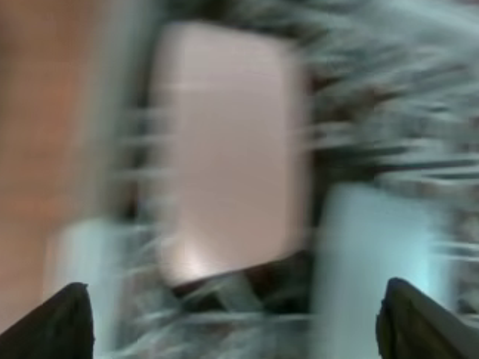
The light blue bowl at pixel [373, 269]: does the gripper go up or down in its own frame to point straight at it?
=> Down.
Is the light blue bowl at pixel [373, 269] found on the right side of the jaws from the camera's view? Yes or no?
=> Yes.
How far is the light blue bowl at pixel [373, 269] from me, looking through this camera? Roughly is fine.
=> Approx. 0.22 m.
